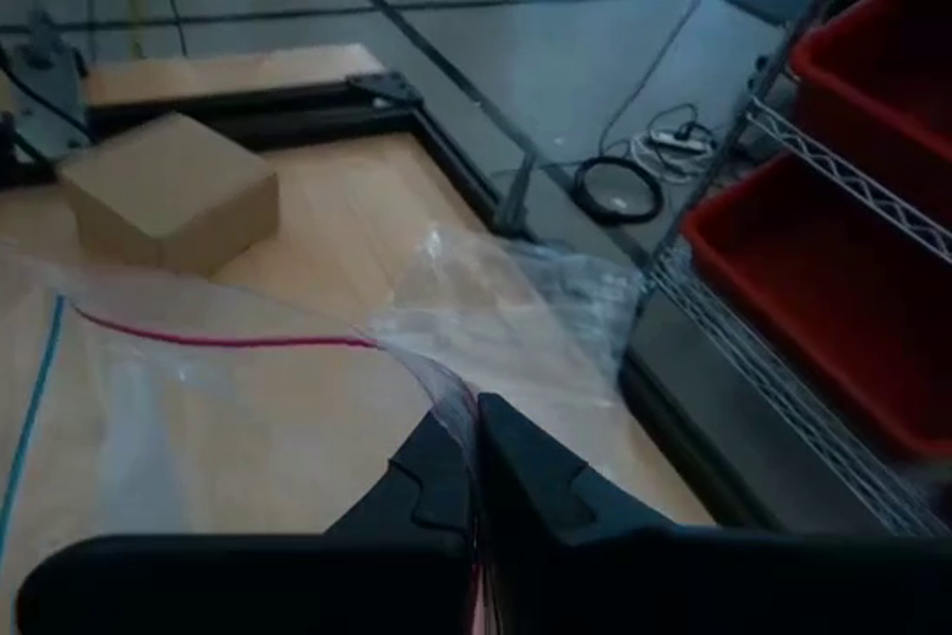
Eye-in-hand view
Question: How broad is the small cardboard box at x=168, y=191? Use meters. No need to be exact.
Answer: 0.14 m

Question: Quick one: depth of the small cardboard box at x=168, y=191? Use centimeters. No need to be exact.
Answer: 38 cm

